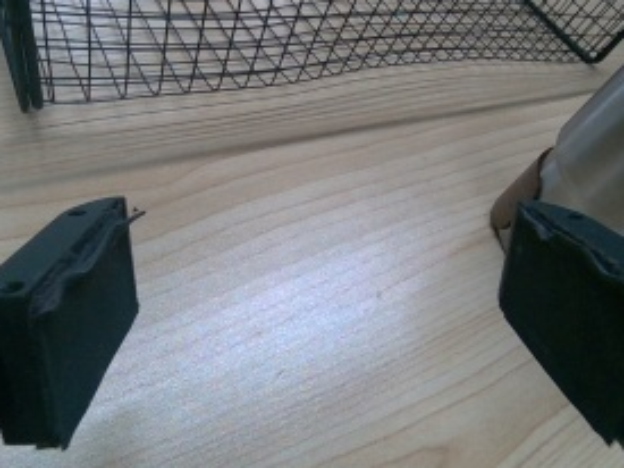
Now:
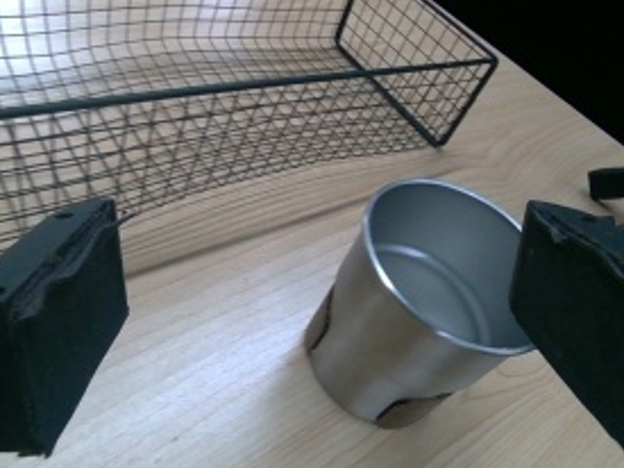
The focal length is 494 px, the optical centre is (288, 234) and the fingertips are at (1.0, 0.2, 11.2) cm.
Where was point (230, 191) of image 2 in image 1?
[396, 75]
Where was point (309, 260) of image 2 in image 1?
[483, 149]
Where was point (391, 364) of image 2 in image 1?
out of view
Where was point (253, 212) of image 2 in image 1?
[421, 97]
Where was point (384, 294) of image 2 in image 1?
out of view
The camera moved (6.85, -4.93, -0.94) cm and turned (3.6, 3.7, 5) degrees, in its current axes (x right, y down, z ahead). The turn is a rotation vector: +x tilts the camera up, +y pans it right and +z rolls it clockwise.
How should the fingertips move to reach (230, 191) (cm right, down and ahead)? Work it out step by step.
Match in image 1: (396, 75)
Lens distortion: small
Without the rotation = (396, 75) rotated by (-3.6, -3.7, -5) degrees = (349, 103)
Disparity in x = 349 - 230 = 119 px
Pixels from centre = 349 - 288 = 61 px
Depth = (focal length × move right - pixels from centre × move ahead) / disparity = (494 × 6.85 - 61 × (-0.94)) / 119 = (3383.9 - (-57.34)) / 119 = 3441.24 / 119 = 28.9 cm
Right of the camera = (x - centre x) × depth / focal length = (230 - 288) × 28.9 / 494 = -3.4 cm
Down from the camera = (y - centre y) × depth / focal length = (191 - 234) × 28.9 / 494 = -2.5 cm
Offset = (right, down, depth) - fingertips = (-3.4, -2.5, 28.9) - (1.0, 0.2, 11.2) = (-4.4, -2.7, 17.7) cm
Would the fingertips close on that exact spot? no
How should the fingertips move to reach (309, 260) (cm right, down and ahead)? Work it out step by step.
Match in image 1: (483, 149)
Lens distortion: small
Without the rotation = (483, 149) rotated by (-3.6, -3.7, -5) degrees = (439, 167)
Disparity in x = 439 - 309 = 130 px
Pixels from centre = 439 - 288 = 151 px
Depth = (focal length × move right - pixels from centre × move ahead) / disparity = (494 × 6.85 - 151 × (-0.94)) / 130 = (3383.9 - (-141.94)) / 130 = 3525.84 / 130 = 27.1 cm
Right of the camera = (x - centre x) × depth / focal length = (309 - 288) × 27.1 / 494 = 1.2 cm
Down from the camera = (y - centre y) × depth / focal length = (260 - 234) × 27.1 / 494 = 1.4 cm
Offset = (right, down, depth) - fingertips = (1.2, 1.4, 27.1) - (1.0, 0.2, 11.2) = (0.2, 1.2, 15.9) cm
Would the fingertips close on that exact spot? no
